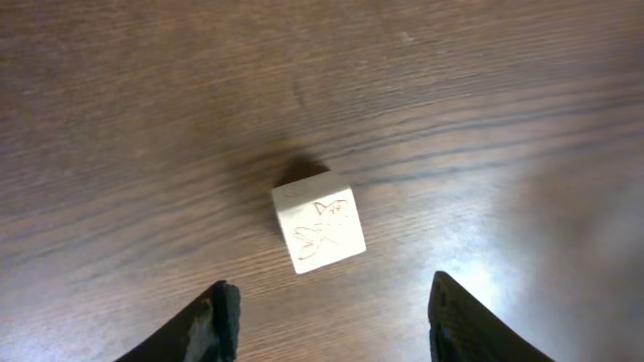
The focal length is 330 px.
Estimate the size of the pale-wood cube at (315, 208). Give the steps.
True span ≈ 3.9 cm
Endpoints: (306, 178), (333, 262)
Apparent span = sqrt((333 - 306)^2 + (262 - 178)^2) = 88 px
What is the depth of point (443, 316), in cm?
8.2
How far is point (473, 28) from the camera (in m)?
0.153
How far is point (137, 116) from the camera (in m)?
0.133
